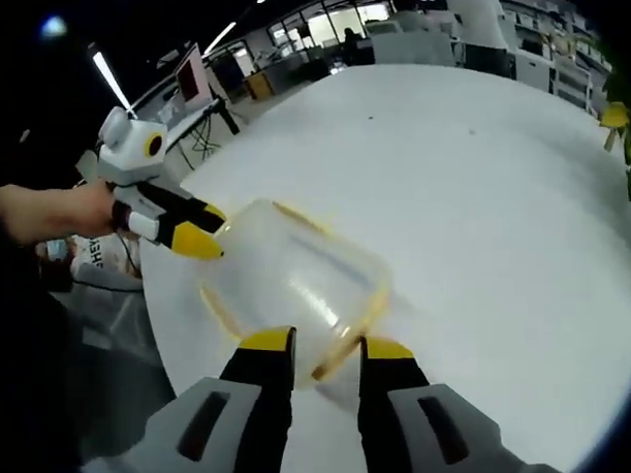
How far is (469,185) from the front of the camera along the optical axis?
0.225 m

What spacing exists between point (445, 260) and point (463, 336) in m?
0.077

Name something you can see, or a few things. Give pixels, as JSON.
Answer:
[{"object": "container", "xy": [291, 281]}, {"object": "yellow latch", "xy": [345, 338]}]

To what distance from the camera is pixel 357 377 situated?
0.514 ft

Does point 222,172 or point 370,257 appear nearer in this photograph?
point 370,257

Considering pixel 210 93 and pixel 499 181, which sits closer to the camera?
pixel 499 181

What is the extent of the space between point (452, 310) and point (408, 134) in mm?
300

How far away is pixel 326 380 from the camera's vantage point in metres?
0.164

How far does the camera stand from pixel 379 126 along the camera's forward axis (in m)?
0.376

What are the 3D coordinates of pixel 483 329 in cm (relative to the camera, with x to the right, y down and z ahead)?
(14.5, 8.1, 13.5)

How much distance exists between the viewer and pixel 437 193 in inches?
9.35

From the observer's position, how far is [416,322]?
16.7 cm

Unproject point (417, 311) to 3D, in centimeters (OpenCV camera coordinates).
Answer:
(9.1, 6.7, 17.2)

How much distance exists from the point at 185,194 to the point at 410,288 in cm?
26.3

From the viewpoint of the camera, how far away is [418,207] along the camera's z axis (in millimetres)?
236

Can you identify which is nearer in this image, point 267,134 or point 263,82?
point 267,134

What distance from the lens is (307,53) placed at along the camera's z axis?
361.2 centimetres

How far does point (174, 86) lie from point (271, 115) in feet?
18.387
